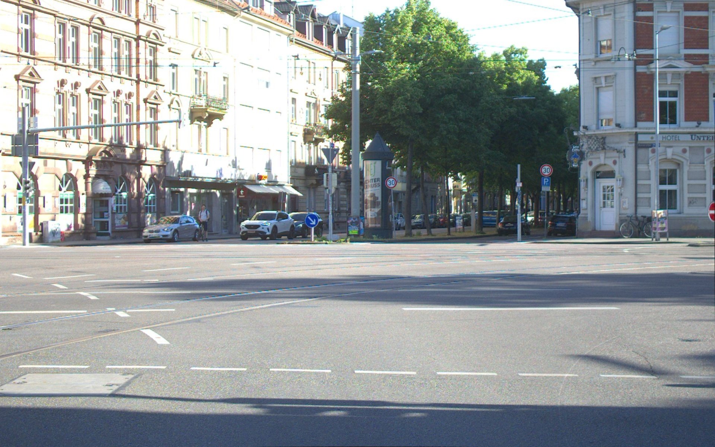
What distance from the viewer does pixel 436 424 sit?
8612 millimetres

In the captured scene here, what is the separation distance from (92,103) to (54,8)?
6.28 metres

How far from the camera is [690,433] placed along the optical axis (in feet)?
27.6

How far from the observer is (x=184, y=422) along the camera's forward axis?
8483mm

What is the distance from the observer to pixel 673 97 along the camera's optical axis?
57.7 metres

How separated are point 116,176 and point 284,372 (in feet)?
198

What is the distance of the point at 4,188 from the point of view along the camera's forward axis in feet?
193

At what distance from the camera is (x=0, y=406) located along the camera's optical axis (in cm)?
879

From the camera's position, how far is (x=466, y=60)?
70019mm

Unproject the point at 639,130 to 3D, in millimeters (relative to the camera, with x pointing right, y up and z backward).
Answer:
(12798, 3940, -57342)

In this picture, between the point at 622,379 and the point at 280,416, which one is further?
the point at 622,379

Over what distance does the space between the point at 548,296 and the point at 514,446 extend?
37.9 feet

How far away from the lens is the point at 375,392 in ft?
32.3

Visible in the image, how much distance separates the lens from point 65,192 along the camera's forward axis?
210 feet

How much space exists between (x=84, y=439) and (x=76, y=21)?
197ft

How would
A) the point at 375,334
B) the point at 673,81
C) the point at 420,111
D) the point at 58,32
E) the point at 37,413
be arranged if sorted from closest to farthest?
the point at 37,413, the point at 375,334, the point at 673,81, the point at 58,32, the point at 420,111

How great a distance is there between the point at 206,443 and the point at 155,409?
113 centimetres

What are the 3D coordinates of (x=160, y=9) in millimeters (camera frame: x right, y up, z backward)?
(-11402, 12172, -74628)

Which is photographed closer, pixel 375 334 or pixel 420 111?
pixel 375 334

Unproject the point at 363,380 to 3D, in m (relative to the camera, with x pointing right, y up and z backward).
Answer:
(0.07, -1.31, -10.41)

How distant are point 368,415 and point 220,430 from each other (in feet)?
3.79

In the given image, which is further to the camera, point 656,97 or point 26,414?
point 656,97

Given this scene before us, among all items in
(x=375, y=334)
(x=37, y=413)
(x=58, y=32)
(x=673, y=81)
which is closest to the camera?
(x=37, y=413)
